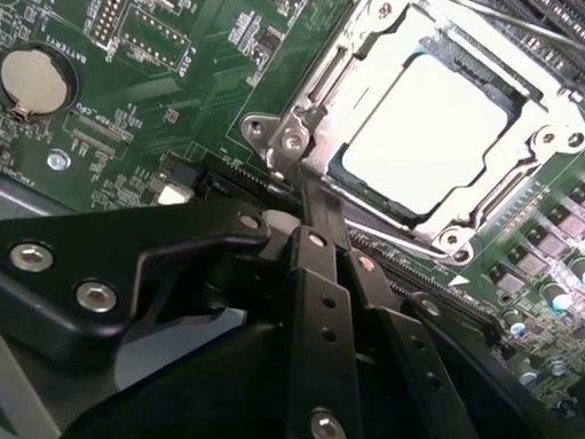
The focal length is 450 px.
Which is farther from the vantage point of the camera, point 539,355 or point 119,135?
point 539,355

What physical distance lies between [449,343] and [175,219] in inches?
2.73

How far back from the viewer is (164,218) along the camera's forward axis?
0.315 feet

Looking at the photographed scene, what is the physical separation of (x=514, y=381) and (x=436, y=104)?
0.276ft

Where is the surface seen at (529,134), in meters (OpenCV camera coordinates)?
(0.078, -0.028, 0.151)

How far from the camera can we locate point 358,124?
0.149 m

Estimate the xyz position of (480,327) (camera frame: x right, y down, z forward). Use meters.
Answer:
(0.080, 0.046, 0.194)

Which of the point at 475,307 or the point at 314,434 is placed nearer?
the point at 314,434

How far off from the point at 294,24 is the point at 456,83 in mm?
53

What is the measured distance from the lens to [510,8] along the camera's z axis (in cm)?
13.8

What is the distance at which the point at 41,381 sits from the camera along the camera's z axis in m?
0.064

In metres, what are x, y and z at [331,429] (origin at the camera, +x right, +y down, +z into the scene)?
(0.005, 0.029, 0.063)

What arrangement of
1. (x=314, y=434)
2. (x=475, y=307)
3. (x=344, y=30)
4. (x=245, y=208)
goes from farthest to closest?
(x=475, y=307)
(x=344, y=30)
(x=245, y=208)
(x=314, y=434)

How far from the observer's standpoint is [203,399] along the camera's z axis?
0.218 feet

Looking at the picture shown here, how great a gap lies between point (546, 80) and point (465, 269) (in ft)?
0.250

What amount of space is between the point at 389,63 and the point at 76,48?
98 millimetres

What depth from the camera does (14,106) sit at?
0.145 m

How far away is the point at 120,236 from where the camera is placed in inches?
3.32

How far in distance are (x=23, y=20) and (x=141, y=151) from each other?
0.052m

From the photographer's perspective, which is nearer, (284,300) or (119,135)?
(284,300)

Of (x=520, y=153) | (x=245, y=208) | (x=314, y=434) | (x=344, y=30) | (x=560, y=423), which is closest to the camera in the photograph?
(x=314, y=434)

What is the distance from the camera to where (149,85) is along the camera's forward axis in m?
0.147

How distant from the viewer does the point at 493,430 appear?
0.093 metres
